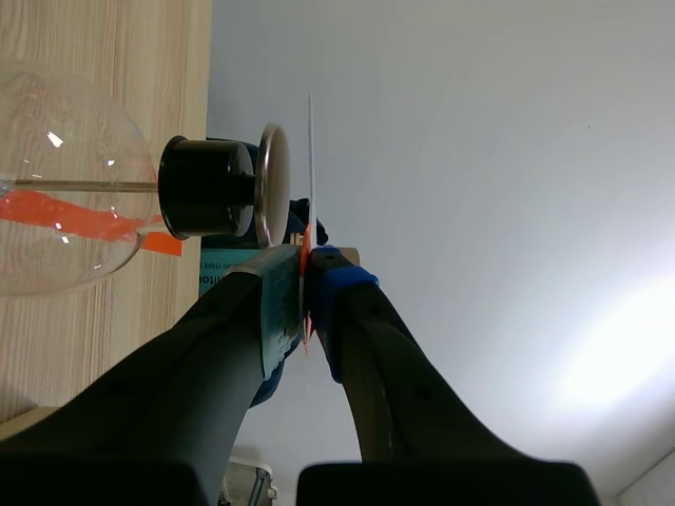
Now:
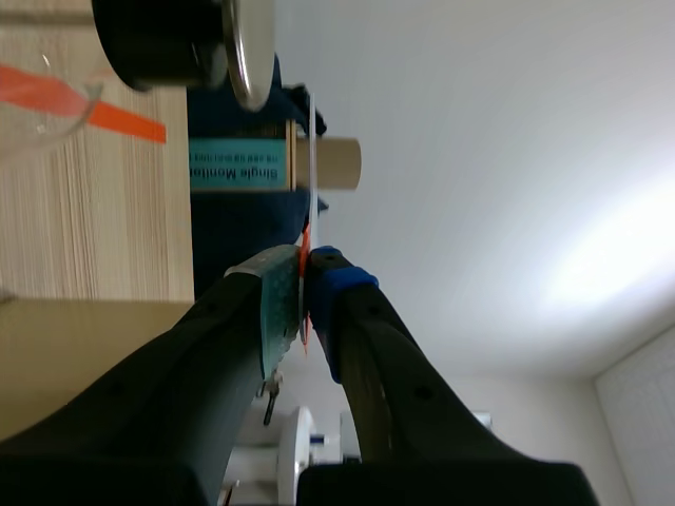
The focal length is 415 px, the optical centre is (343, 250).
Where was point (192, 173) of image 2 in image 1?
[201, 280]
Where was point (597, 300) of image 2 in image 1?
[607, 404]
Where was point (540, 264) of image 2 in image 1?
[543, 365]
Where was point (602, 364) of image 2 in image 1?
[624, 477]
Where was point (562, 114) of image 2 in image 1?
[547, 221]
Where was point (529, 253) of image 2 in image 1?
[531, 354]
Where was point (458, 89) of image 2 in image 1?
[448, 199]
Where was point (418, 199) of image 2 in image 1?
[416, 301]
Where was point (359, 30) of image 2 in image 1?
[357, 150]
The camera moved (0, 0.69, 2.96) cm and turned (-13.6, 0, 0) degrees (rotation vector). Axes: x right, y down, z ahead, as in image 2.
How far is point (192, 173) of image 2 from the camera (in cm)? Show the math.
Match in image 1: (201, 280)
Lens distortion: small
Without the rotation = (201, 280) rotated by (13.6, 0, 0) degrees = (199, 181)
Shift in y = 181 - 173 = 8 px, too small to triangulate
Depth by eye ≈ 53.7 cm
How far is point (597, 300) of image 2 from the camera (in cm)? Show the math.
Match in image 1: (607, 404)
Lens distortion: small
Without the rotation = (607, 404) rotated by (13.6, 0, 0) degrees = (592, 299)
Shift in x = 592 - 597 = -5 px, too small to triangulate
Depth by eye ≈ 177.7 cm
